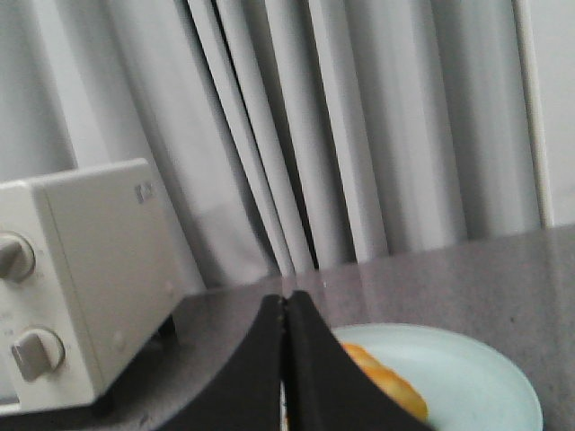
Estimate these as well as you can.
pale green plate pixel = x=476, y=378
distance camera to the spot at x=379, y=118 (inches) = 24.5
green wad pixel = Not visible
